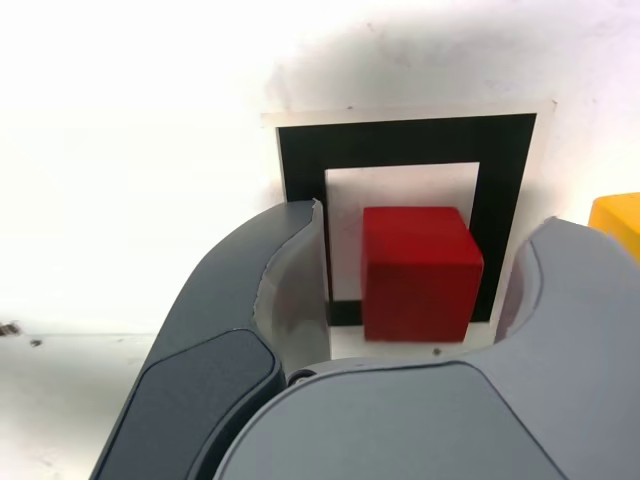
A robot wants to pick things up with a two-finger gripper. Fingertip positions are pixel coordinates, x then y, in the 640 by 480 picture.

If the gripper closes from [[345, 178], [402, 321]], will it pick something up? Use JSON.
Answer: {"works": true}

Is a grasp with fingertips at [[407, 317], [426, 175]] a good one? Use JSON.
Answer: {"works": true}

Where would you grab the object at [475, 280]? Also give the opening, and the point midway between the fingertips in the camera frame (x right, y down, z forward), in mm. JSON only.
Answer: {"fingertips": [[344, 311], [471, 180]], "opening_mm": 82, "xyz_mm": [36, 6, 166]}

